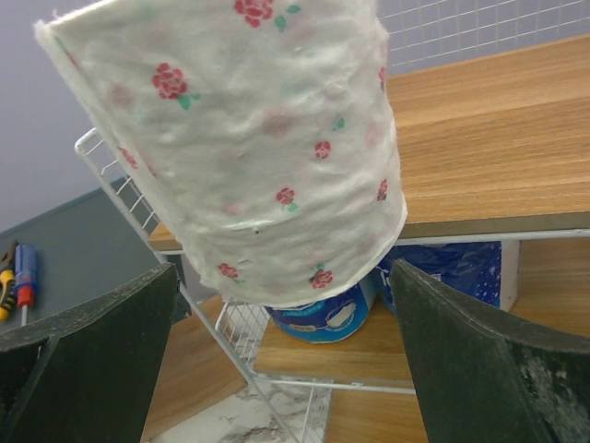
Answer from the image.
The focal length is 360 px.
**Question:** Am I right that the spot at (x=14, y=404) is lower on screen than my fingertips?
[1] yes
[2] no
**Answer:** [1]

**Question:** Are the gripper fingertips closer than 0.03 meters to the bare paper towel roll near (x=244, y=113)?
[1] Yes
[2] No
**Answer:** [2]

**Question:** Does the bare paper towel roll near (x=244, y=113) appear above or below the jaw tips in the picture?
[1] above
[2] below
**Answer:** [1]

